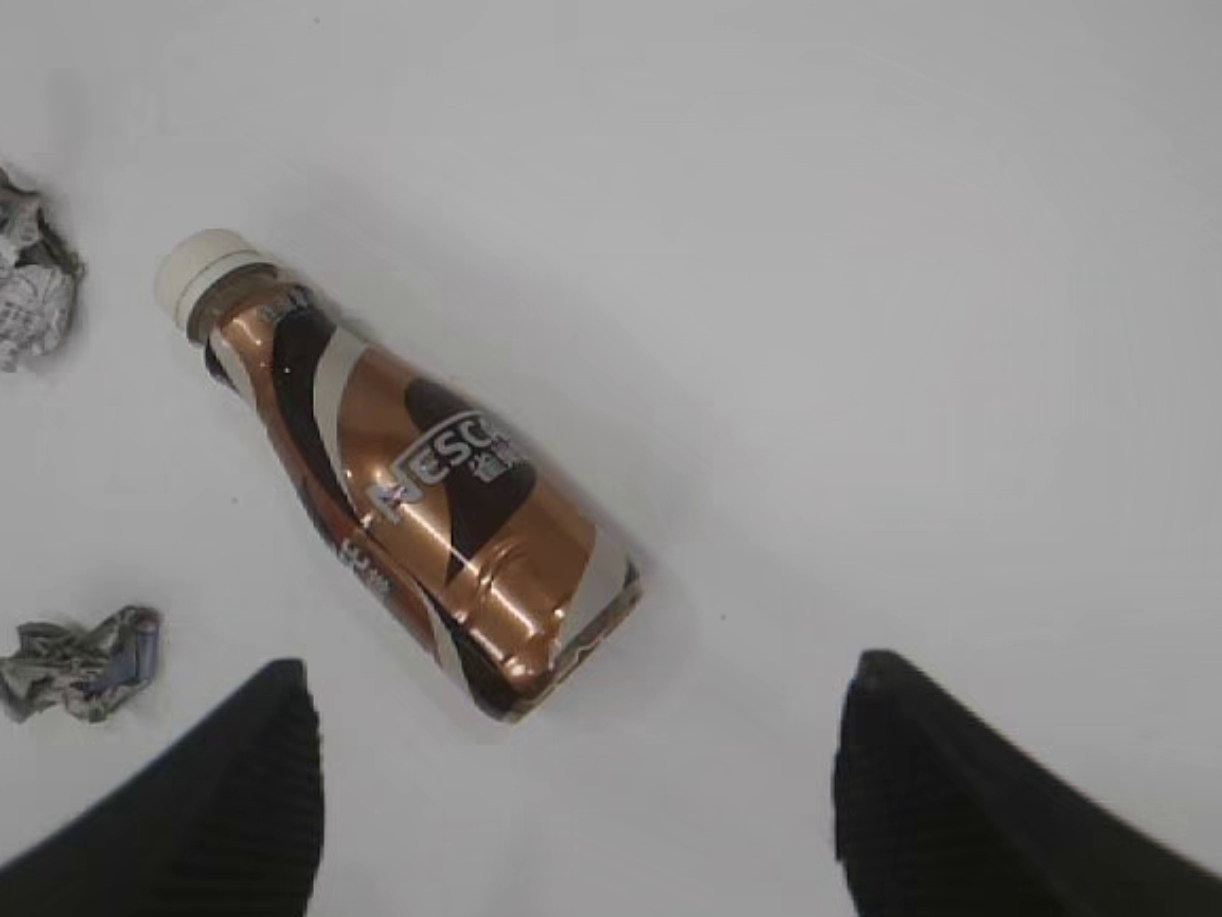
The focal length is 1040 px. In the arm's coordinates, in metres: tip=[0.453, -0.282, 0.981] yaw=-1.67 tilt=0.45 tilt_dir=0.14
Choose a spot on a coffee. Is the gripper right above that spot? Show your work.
Coffee: pixel (420, 498)
Going straight down, the gripper lands at: (627, 571)
Error right in the picture ≈ -0.053 m
Error up in the picture ≈ 0.020 m
Picture right, in the arm's axes = (cos(yaw), sin(yaw)) = (cos(-1.67), sin(-1.67)) = (-0.099, -0.995)
Picture up, in the arm's axes = (-sin(yaw), cos(yaw)) = (0.995, -0.099)
Move = error right × picture right + error up × picture up = -0.053 × (-0.099, -0.995) + 0.020 × (0.995, -0.099) = (0.025, 0.051) m
Target = tip + move = (0.453, -0.282) + (0.025, 0.051) = (0.478, -0.231) m
Distance to move = √(0.025² + 0.051²) = 0.057 m
Lined up (within 0.02 m)? 0.057 ≥ 0.02, so no
